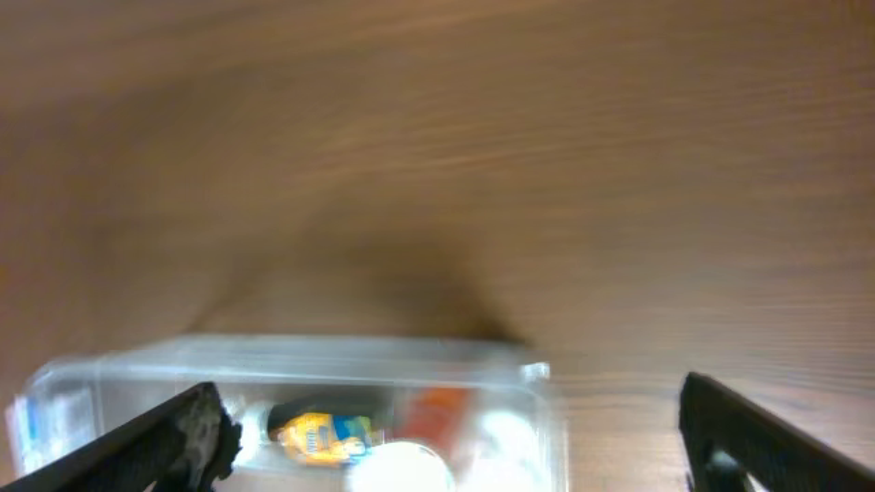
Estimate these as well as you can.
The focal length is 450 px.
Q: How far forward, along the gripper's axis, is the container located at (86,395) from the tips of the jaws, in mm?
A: 224
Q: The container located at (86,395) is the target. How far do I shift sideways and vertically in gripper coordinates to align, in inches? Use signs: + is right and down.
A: [-12.1, 8.3]
